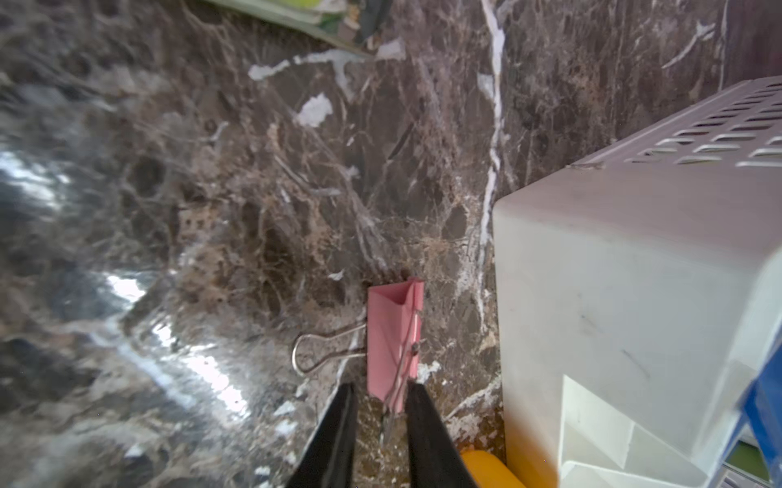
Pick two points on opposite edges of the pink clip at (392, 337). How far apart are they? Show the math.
True size ≈ 5.4 cm
Edges: (388, 408), (396, 283)
Size in pixels = √((396 − 388)² + (408 − 283)²) = 125 px
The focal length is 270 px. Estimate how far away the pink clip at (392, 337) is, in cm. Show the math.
Depth = focal length × true size / size in pixels = 270 × 5.4 / 125 = 11.7 cm
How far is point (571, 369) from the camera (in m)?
0.14
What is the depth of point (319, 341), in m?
0.12
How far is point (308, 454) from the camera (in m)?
0.06
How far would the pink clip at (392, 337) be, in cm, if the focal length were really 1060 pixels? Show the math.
Depth = focal length × true size / size in pixels = 1060 × 5.4 / 125 = 45.8 cm
